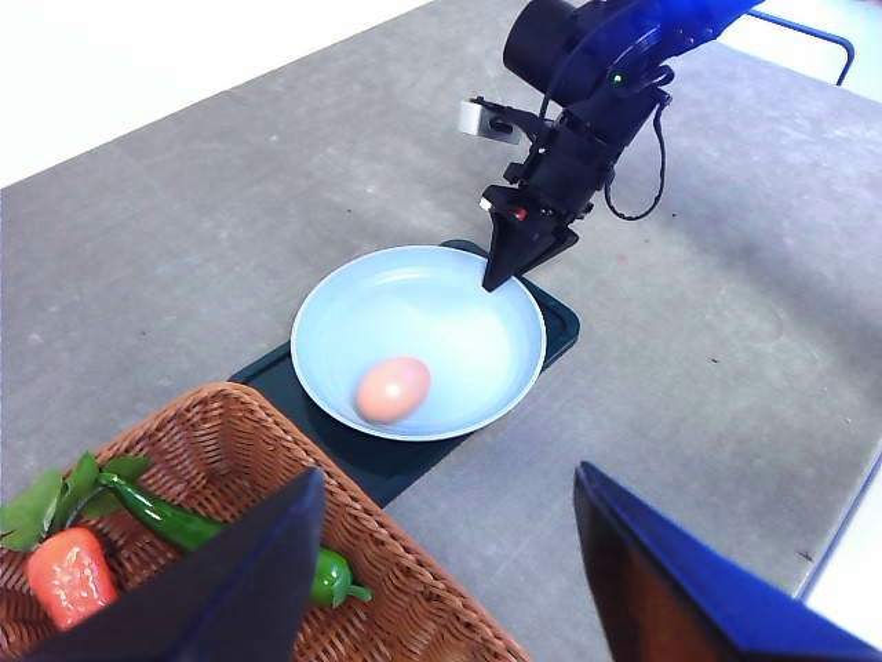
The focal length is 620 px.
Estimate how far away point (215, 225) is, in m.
0.631
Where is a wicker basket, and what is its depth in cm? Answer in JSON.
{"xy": [248, 442], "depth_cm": 42.5}
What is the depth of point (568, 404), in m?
0.498
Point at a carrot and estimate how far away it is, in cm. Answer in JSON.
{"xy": [69, 577], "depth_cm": 33.6}
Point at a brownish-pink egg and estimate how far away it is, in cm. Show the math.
Pixel: (392, 389)
Opposite edges: (366, 416), (420, 362)
Apparent size = √((420 - 366)² + (416 - 362)²) = 76 px
Physical size ≈ 6.0 cm
Depth = focal length · physical size / apparent size = 620 · 6.0 / 76 = 48.9 cm
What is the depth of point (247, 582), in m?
0.086
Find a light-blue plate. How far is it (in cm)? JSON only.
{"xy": [414, 302], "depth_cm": 55.8}
